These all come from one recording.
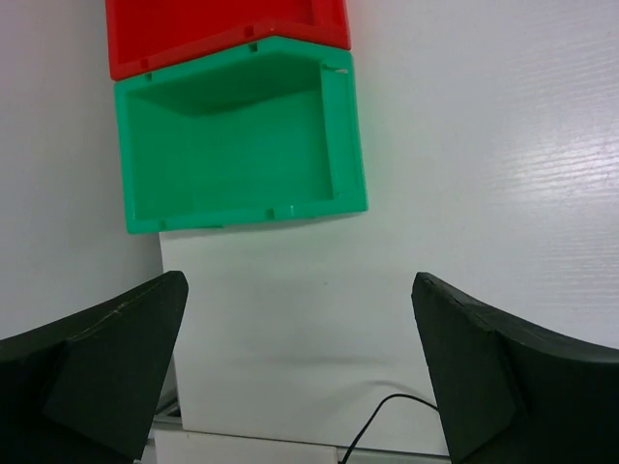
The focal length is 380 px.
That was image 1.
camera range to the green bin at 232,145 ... 33.6 cm
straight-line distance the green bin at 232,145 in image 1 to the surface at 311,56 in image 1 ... 11.1 cm
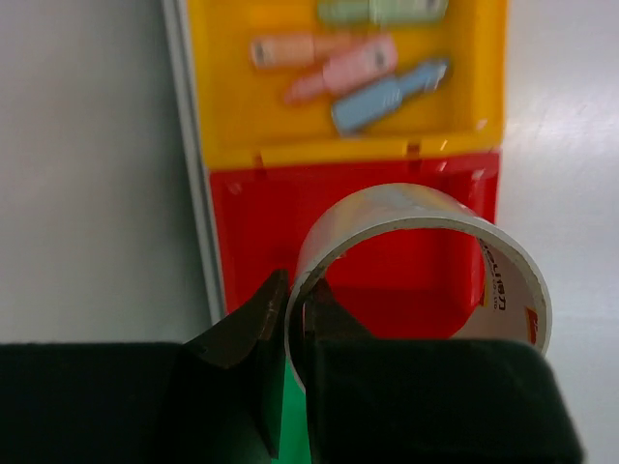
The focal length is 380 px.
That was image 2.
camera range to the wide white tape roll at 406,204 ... 12.1 cm
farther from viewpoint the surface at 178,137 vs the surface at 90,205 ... The surface at 178,137
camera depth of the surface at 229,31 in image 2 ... 26.8 cm
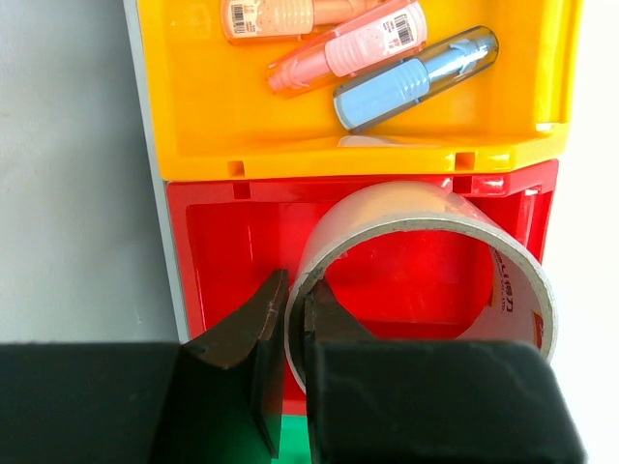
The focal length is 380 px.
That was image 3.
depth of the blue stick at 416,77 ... 18.9 cm
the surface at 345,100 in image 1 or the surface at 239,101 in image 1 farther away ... The surface at 239,101 in image 1
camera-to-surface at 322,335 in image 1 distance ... 32.2 cm
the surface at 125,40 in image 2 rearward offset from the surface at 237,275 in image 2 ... 5.7 cm
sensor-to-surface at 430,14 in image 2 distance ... 24.9 cm
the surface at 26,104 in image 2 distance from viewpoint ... 25.0 cm
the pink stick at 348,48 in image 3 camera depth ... 18.7 cm
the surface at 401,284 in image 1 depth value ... 29.5 cm
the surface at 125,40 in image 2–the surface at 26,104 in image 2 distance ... 12.8 cm
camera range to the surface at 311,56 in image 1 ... 26.3 cm
